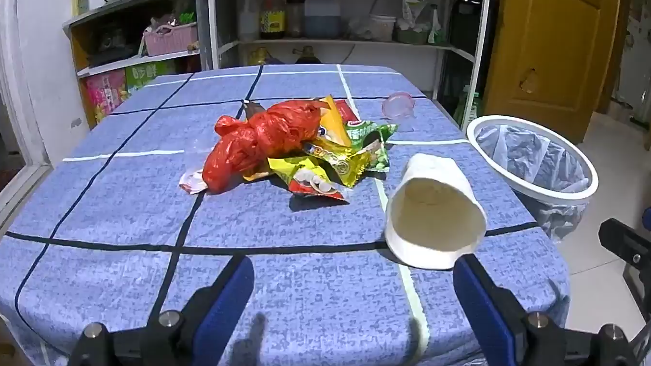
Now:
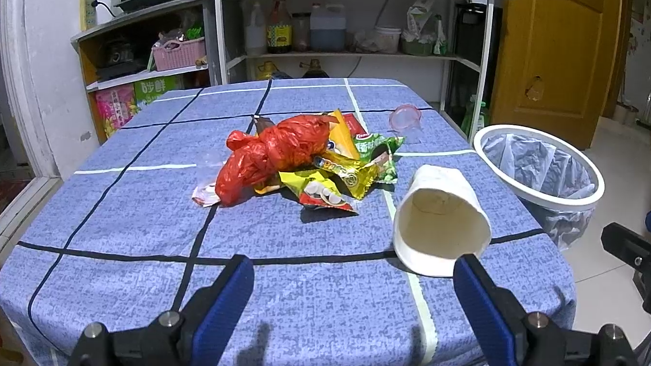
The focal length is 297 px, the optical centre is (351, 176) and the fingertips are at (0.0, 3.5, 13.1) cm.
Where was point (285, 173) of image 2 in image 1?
[275, 160]
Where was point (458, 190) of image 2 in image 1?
[453, 181]
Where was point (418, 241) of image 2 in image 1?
[410, 232]
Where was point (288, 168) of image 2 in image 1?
[277, 154]
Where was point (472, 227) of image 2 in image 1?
[467, 219]
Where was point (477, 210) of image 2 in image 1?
[471, 201]
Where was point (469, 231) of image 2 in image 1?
[464, 223]
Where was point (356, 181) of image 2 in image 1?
[347, 169]
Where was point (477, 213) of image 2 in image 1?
[472, 205]
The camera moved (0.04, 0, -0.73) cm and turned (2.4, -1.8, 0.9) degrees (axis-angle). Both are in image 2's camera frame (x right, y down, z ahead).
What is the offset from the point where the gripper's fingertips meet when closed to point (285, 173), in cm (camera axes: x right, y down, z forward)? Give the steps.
In image 1: (275, 160)
Lens distortion: small
Without the rotation = (275, 160) rotated by (-2.4, 1.8, -0.9) degrees = (285, 174)
Shift in y = 174 - 173 = 1 px, too small to triangulate
Estimated depth ~ 27.0 cm
Right of the camera = (x - centre x) * depth / focal length = (285 - 351) * 27.0 / 297 = -6.0 cm
Down from the camera = (y - centre y) * depth / focal length = (173 - 176) * 27.0 / 297 = -0.3 cm
From the fingertips = (right, down, depth) - fingertips = (-6.0, -0.3, 27.0) - (0.0, 3.5, 13.1) = (-6.0, -3.8, 13.9) cm
Between the fingers? no
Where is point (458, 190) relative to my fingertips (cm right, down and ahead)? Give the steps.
In image 1: (453, 181)
Lens distortion: small
Without the rotation = (453, 181) rotated by (-2.4, 1.8, -0.9) degrees = (464, 192)
Shift in x = 464 - 458 = 6 px, too small to triangulate
Estimated depth ~ 18.5 cm
Right of the camera ~ 7.0 cm
Down from the camera ~ 0.9 cm
From the fingertips = (right, down, depth) - fingertips = (7.0, 0.9, 18.5) - (0.0, 3.5, 13.1) = (7.0, -2.6, 5.4) cm
Between the fingers? no
